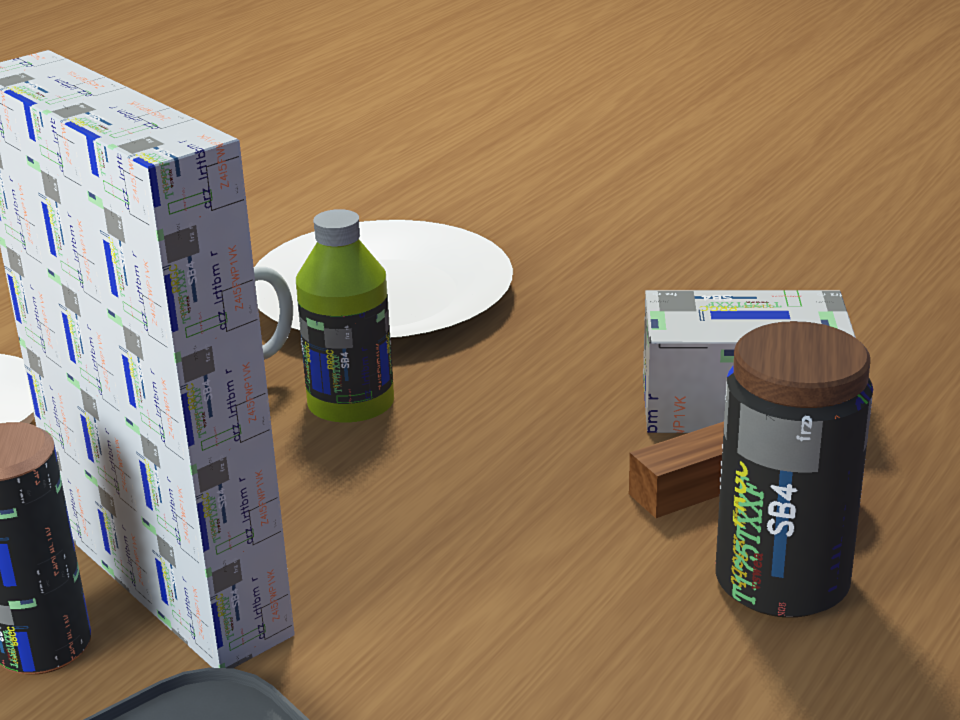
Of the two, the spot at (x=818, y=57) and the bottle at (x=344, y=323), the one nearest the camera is the bottle at (x=344, y=323).
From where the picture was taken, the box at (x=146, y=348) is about 752 mm away.
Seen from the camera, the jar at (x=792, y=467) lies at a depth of 802 mm.
